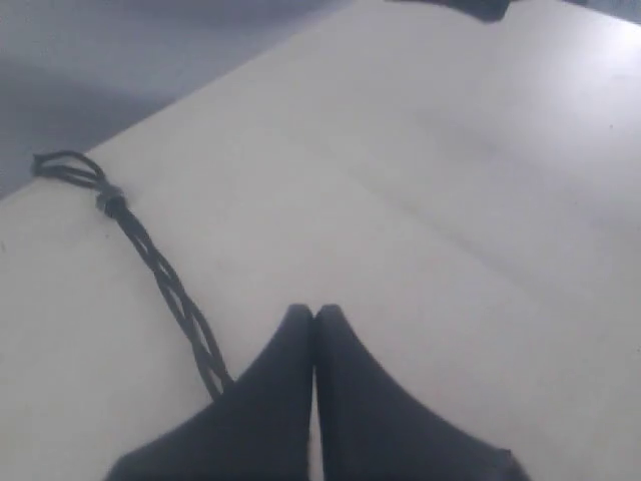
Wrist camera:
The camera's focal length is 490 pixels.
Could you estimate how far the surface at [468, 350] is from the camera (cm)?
~43.5 centimetres

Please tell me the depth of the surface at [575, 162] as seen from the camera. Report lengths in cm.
~59.2 centimetres

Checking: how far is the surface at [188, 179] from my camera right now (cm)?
~59.5 centimetres

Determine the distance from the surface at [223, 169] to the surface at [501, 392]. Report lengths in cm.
~38.7 centimetres

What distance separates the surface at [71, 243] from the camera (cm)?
~54.1 centimetres

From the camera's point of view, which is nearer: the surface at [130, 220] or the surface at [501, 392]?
the surface at [501, 392]

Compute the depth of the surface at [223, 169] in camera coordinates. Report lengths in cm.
~60.4 centimetres

